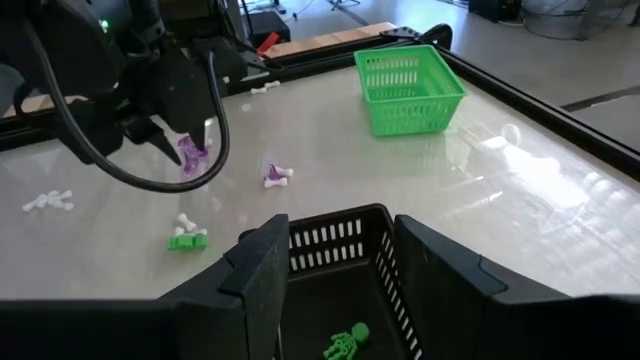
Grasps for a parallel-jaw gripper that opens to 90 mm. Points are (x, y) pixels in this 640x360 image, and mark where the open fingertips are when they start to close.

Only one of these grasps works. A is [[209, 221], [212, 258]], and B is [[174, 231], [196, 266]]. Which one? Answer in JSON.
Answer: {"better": "B", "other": "slips"}

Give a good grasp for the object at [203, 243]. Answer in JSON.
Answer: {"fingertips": [[189, 233], [190, 261]]}

